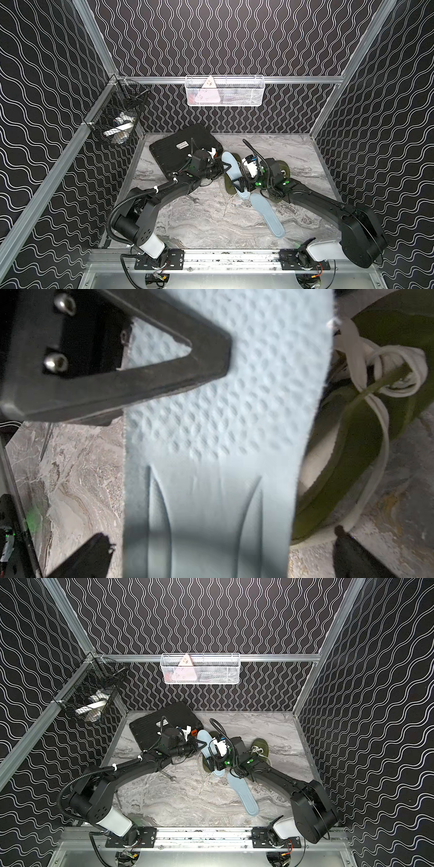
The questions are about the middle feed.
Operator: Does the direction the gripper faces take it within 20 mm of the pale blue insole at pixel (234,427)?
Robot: nope
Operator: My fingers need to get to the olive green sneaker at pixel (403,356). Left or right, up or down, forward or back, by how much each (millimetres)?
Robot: right 109, up 55, forward 78
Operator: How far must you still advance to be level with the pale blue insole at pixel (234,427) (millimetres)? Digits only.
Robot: 13
